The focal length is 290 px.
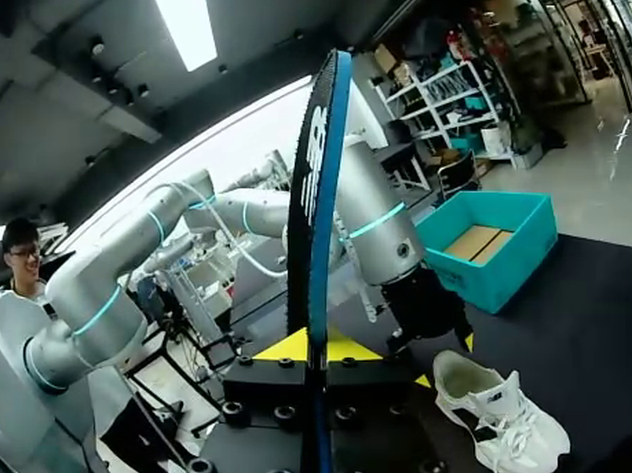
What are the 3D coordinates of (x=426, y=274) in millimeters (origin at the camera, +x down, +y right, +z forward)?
(52, 147, 367)

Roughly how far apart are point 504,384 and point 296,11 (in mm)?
4790

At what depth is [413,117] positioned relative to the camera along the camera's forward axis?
4.485 meters

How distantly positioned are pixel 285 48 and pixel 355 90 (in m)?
1.493

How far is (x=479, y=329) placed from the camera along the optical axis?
533mm

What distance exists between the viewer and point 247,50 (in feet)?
12.838

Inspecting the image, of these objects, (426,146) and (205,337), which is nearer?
(205,337)

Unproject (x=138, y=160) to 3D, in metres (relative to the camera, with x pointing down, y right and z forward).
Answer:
(-1.286, -3.082, 4.211)

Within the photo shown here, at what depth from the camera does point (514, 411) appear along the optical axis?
263mm

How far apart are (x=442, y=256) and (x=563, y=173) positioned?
2675 mm

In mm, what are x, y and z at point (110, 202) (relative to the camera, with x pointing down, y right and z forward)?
(-552, -3637, 4175)

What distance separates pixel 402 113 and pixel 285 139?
2.130 m

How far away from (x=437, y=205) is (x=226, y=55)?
156.48 inches

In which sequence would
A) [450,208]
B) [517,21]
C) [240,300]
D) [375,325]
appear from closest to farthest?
[375,325] → [450,208] → [240,300] → [517,21]

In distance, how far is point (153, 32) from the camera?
2180 mm

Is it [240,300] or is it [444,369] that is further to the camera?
[240,300]

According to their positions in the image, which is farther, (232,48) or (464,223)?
(232,48)

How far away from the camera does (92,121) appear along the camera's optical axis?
304.1cm

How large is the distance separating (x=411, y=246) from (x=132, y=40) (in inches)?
133.80

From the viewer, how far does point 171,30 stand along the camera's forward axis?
1.354 metres

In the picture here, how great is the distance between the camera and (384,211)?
13.55 inches

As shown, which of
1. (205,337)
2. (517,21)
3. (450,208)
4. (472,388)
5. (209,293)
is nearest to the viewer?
(472,388)

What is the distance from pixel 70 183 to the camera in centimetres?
391.4
